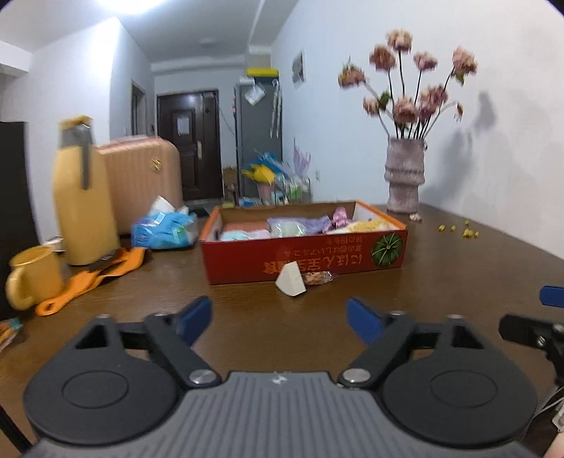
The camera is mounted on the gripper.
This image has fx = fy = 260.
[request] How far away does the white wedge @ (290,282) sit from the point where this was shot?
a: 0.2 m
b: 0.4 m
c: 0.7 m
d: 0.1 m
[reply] b
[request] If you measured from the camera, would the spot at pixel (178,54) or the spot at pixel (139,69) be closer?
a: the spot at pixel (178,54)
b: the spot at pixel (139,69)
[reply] b
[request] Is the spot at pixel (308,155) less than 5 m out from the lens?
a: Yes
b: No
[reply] a
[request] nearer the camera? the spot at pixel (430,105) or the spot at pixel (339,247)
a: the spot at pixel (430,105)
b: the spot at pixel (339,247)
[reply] b
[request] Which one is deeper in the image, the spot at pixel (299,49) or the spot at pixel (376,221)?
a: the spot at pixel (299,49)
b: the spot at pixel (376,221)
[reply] a
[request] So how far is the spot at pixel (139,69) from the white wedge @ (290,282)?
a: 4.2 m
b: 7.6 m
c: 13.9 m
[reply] a
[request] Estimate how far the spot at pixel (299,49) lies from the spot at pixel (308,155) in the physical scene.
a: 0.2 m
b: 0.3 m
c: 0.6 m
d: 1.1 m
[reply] d
